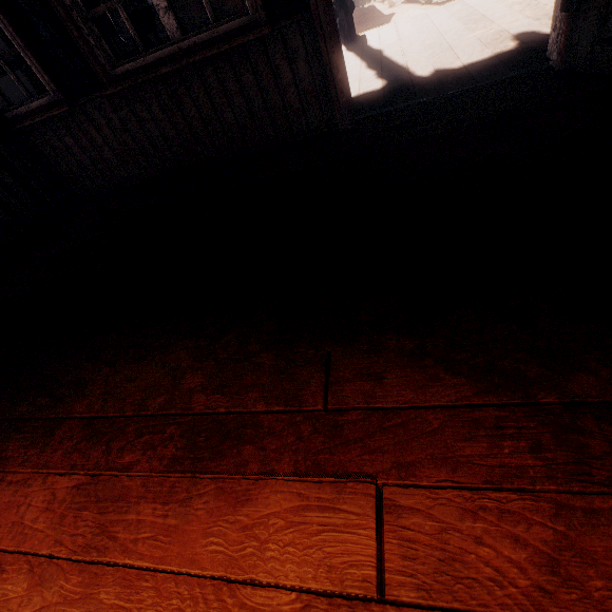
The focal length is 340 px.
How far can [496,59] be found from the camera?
2.91 metres

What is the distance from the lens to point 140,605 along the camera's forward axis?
965 millimetres

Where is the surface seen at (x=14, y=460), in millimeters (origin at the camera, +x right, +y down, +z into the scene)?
(-1251, 666, 1494)

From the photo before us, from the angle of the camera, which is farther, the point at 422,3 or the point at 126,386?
the point at 422,3

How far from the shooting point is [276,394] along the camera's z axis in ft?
4.25

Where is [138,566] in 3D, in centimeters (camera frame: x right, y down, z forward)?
(-49, 77, 102)

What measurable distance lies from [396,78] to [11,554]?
14.1ft

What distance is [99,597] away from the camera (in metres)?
1.01

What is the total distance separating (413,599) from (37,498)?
1367 millimetres

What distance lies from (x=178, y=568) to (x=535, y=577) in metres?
0.92

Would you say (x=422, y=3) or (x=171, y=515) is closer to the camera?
(x=171, y=515)

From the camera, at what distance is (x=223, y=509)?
1.05 meters

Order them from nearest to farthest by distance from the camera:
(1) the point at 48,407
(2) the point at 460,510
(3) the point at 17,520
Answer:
(2) the point at 460,510 < (3) the point at 17,520 < (1) the point at 48,407

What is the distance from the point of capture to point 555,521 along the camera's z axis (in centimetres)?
80

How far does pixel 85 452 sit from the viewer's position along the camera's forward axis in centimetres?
140

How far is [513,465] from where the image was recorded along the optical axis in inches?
35.3

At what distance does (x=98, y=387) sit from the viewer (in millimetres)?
1643

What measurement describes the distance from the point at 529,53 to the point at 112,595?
4.21 meters

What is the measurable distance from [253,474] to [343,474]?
300 millimetres

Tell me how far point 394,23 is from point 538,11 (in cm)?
256

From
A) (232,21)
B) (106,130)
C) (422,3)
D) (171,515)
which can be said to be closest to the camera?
(171,515)

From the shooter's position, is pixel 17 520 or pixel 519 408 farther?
pixel 17 520

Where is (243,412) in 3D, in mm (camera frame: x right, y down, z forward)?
(-235, 403, 1289)
